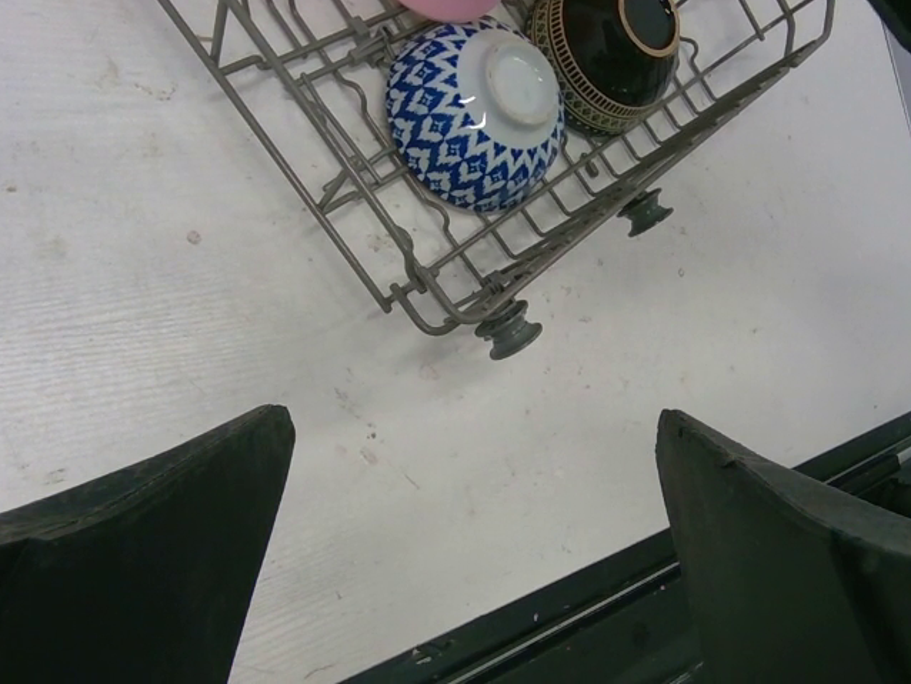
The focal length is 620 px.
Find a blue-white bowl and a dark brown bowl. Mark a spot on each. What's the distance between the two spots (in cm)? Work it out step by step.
Blue-white bowl: pixel (473, 102), depth ≈ 33.4 cm
Dark brown bowl: pixel (604, 40), depth ≈ 38.5 cm
Difference across the image ≈ 10.0 cm
Depth difference = 38.5 - 33.4 = 5.1 cm
Total distance = √(difference across the image² + depth difference²) = √(10.0² + 5.1²) = 11.2 cm
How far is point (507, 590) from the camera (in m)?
0.370
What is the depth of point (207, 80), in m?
0.324
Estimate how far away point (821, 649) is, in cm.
7.3
